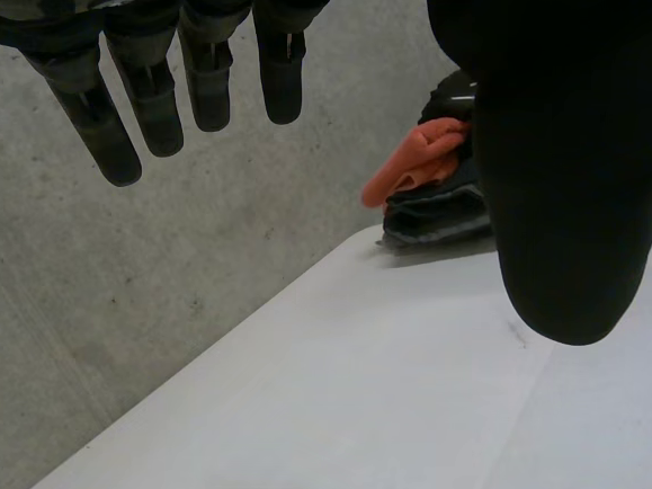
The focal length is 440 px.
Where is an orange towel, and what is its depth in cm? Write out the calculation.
Pixel: (425, 158)
Endpoints: (397, 148), (437, 181)
Span in the image = sqrt((437 - 397)^2 + (181 - 148)^2) = 52 px
Physical span: about 6.9 cm
Depth = focal length * physical span / span in the image = 440 * 6.9 / 52 = 58.4 cm
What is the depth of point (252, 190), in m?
0.852
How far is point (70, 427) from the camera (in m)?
0.615
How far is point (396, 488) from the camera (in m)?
0.294
